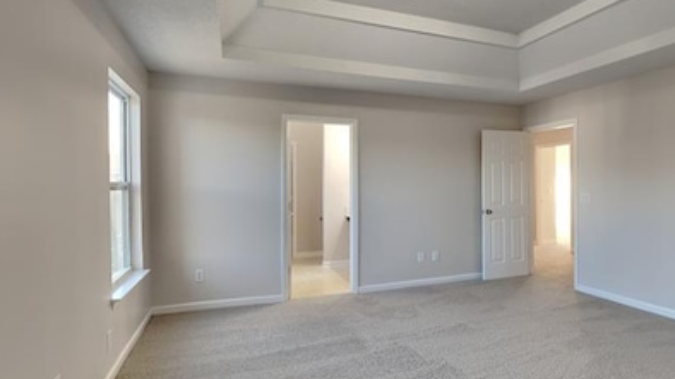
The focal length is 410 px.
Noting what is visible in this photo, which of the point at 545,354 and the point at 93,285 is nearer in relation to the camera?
the point at 93,285

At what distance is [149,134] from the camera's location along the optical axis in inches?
154

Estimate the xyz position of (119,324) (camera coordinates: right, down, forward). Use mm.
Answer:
(-1430, 905, 2788)

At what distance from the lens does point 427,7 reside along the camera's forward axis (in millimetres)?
3404

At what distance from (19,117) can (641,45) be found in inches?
160

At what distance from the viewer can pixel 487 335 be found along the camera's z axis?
3193 millimetres

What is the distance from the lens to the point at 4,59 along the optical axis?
1.49 meters

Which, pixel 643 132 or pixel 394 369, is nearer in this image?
pixel 394 369

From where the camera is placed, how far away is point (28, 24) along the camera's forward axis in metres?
1.65

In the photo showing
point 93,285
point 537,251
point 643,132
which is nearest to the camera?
point 93,285

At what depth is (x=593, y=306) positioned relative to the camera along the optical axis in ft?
12.7

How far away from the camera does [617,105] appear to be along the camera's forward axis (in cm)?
404

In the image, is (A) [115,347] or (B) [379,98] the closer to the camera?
(A) [115,347]

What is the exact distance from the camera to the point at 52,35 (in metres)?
1.86

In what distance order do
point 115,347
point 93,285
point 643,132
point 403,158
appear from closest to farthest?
point 93,285
point 115,347
point 643,132
point 403,158

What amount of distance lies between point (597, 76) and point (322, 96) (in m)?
2.77

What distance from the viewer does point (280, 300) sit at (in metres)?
4.28

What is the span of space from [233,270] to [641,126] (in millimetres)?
4285

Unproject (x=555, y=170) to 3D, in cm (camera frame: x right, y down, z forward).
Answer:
(465, -39, 828)

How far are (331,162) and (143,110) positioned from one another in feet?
9.63

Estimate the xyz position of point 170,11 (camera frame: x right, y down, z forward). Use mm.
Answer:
(-1005, -1084, 2613)

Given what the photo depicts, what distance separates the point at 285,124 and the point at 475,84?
2066 millimetres

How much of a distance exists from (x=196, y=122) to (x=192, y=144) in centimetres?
22
